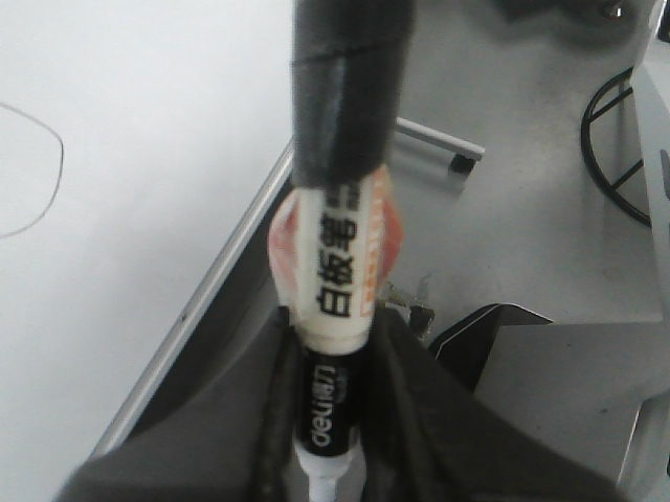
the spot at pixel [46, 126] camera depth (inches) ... 12.3
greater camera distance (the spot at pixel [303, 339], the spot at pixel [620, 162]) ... spot at pixel [620, 162]
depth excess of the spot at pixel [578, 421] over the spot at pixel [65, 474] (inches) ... 7.6
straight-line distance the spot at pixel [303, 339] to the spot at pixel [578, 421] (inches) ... 21.2
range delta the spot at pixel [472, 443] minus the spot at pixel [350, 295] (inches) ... -1.2
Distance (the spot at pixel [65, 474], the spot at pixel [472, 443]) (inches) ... 14.7
